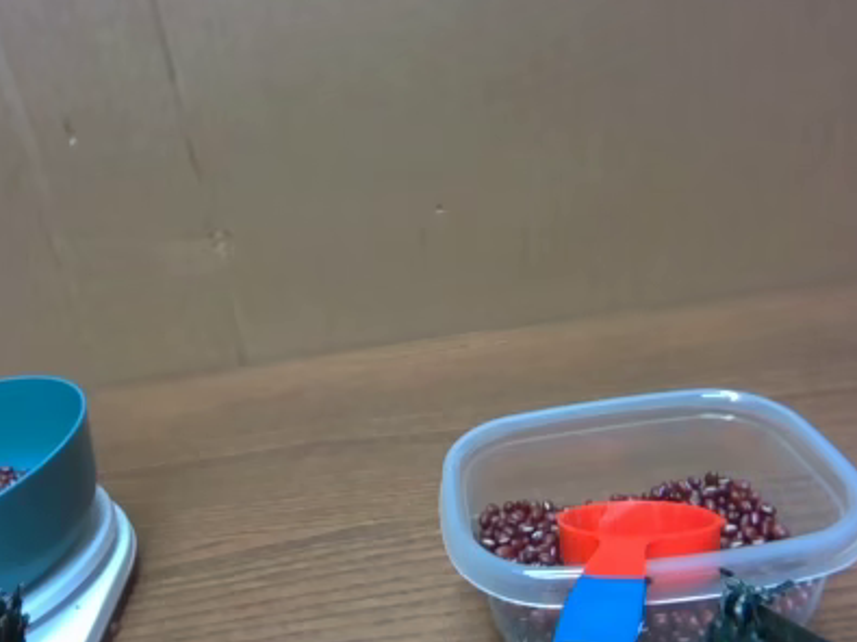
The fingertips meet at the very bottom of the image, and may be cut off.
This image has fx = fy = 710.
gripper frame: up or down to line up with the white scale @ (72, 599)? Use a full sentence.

For pointing at the white scale @ (72, 599), the required vertical shift in the tool frame is down.

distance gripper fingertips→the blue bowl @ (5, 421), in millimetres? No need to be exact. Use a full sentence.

The separation between the fingertips and the blue bowl measures 402 millimetres.

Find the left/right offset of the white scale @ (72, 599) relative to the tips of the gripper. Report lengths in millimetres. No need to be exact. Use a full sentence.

Measured left/right from the fingertips, the white scale sits 150 millimetres left.

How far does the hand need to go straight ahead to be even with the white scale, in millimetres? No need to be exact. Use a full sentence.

Along the gripper's pointing direction, the white scale lies ahead of the fingertips by 202 millimetres.

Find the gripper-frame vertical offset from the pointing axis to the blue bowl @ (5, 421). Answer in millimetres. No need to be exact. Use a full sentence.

The up/down move of the end effector in its own frame that lines it up with the blue bowl @ (5, 421) is 135 millimetres down.

